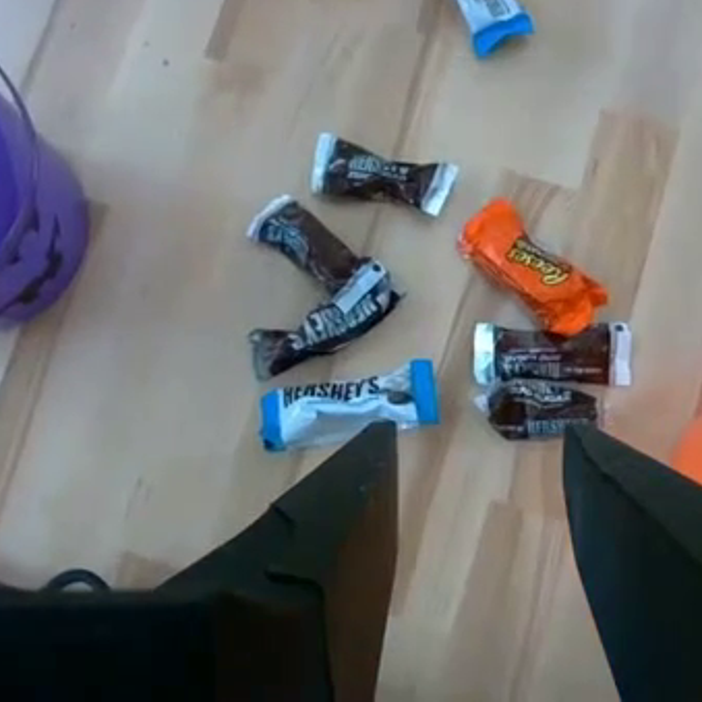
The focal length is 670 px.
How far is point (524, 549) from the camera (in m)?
0.337
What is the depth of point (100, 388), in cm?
35.2
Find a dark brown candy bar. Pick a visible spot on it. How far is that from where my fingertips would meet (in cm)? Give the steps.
Where the fingertips would meet: at (484, 453), depth ≈ 11.0 cm
Dark brown candy bar: at (359, 174), depth ≈ 34.6 cm
Forward = object depth - fingertip depth = 34.6 - 11.0 = 23.6 cm
Right of the fingertips ≈ -4.3 cm
Down from the fingertips ≈ -10.2 cm
Total distance = √(forward² + right² + down²) = √(23.6² + (-4.3)² + (-10.2)²) = 26.1 cm
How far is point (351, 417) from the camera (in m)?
0.325
